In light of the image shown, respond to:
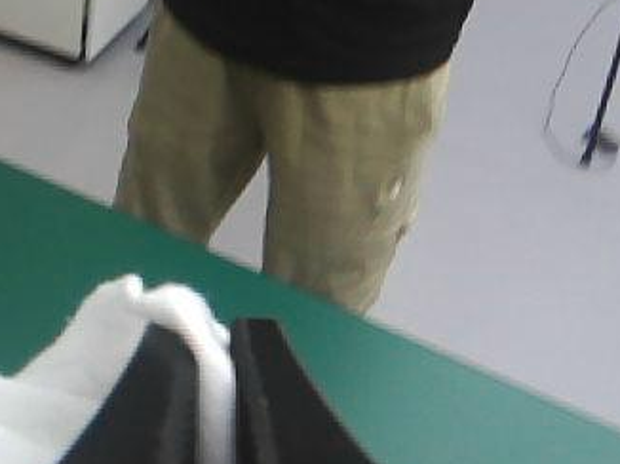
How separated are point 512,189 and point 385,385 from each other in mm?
1686

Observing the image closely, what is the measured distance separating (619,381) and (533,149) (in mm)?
772

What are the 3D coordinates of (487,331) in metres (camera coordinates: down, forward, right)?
(0.197, 1.988, 0.354)

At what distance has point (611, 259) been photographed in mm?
2251

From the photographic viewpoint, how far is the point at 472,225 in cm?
224.9

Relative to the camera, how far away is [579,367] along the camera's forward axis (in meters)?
1.968

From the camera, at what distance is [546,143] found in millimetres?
2581

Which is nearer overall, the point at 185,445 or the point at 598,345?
the point at 185,445

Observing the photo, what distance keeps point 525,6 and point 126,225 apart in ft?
8.565

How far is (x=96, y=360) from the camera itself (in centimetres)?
12.8

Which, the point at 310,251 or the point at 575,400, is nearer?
the point at 310,251

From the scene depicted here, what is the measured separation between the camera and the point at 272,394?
0.325 feet

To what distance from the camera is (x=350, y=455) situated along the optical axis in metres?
0.090

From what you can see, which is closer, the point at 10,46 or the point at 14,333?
the point at 14,333

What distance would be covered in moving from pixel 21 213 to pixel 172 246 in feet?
0.463

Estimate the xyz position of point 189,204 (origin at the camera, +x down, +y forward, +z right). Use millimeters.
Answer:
(-34, 1168, -150)

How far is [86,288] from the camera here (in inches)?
31.00

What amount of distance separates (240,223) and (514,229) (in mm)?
644

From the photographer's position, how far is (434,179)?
7.741 ft

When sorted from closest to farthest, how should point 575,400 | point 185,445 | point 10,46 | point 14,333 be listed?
point 185,445 → point 14,333 → point 575,400 → point 10,46

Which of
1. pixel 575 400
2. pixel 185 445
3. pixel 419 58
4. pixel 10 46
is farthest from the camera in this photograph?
pixel 10 46

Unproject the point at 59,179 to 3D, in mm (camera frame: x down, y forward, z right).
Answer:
(-122, 2191, -594)

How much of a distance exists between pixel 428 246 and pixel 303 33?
1265mm
